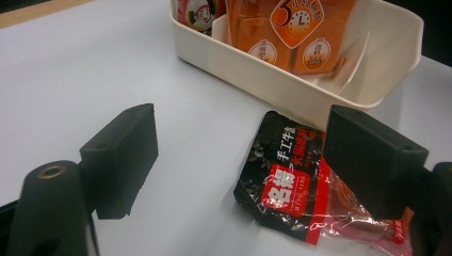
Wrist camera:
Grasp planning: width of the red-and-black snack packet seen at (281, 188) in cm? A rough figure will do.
7 cm
